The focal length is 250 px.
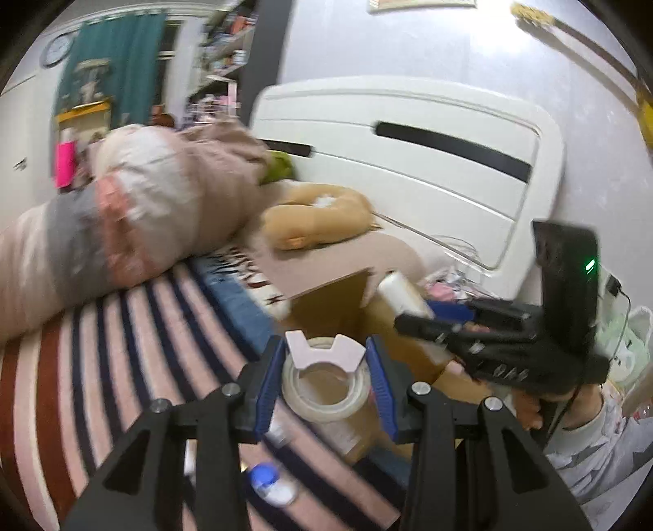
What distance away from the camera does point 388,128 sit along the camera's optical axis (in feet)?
2.308

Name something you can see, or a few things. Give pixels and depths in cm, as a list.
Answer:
- open cardboard box (327, 302): 29.7 cm
- striped blanket (135, 327): 38.2 cm
- small blue-capped bottle (269, 484): 20.6 cm

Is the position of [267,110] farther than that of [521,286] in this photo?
Yes

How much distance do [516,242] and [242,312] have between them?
0.688m

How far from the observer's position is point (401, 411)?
0.075 metres

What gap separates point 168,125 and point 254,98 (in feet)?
4.630

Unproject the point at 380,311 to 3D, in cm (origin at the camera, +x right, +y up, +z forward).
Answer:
(7.8, -4.9, 34.4)

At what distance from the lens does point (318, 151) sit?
93.2 centimetres

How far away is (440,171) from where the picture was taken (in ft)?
2.044

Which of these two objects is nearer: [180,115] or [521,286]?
[521,286]

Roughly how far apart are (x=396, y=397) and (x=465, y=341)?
8.9 cm

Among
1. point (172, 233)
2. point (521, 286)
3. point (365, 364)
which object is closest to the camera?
point (365, 364)

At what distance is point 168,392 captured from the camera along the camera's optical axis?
29.1 centimetres

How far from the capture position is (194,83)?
1718mm

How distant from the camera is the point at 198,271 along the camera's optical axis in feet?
1.899

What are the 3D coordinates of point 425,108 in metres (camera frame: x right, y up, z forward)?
(0.306, 0.513, 0.596)

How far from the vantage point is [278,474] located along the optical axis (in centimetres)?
22.9

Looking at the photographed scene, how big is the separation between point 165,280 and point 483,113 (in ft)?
3.133
